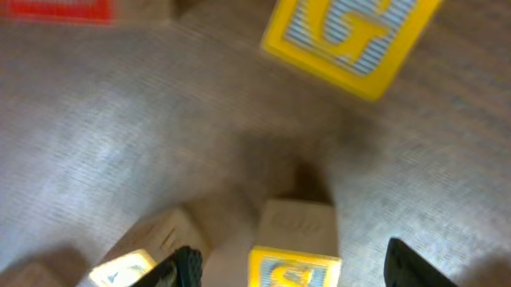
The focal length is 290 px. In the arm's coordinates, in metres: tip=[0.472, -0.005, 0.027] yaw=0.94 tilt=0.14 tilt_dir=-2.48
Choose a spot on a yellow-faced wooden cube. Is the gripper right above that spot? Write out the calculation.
Yellow-faced wooden cube: at (295, 261)
Spot straight below the gripper: (280, 257)
Error right in the picture ≈ 0.006 m
Error up in the picture ≈ -0.001 m
Picture right, in the arm's axes = (cos(yaw), sin(yaw)) = (cos(0.94), sin(0.94)) = (0.590, 0.808)
Picture up, in the arm's axes = (-sin(yaw), cos(yaw)) = (-0.808, 0.590)
Move = error right * picture right + error up * picture up = 0.006 * (0.590, 0.808) + (-0.001) * (-0.808, 0.590) = (0.004, 0.004) m
Goal = tip + move = (0.472, -0.005) + (0.004, 0.004) = (0.476, -0.001) m
Length of the move = sqrt(0.004^2 + 0.004^2) = 0.006 m
Lined up (within 0.02 m)? 0.006 < 0.02, so yes
